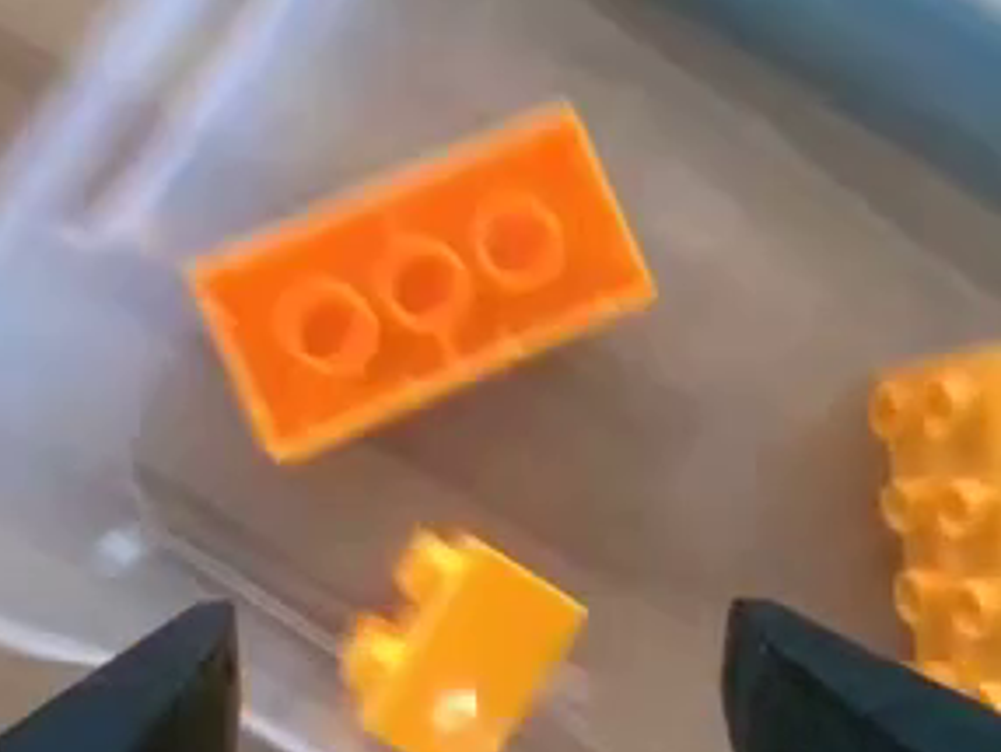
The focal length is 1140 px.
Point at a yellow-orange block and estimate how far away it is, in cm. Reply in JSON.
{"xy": [988, 417], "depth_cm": 17.4}
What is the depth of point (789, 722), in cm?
9.1
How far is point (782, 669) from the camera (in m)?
0.092
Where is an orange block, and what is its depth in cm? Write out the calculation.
Location: (460, 264)
Opposite edges: (230, 369), (610, 197)
Span in the image = sqrt((610 - 230)^2 + (369 - 197)^2) = 417 px
Physical span: about 6.4 cm
Distance from the camera = focal length * physical span / span in the image = 1140 * 6.4 / 417 = 17.5 cm
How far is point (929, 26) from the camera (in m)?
0.191
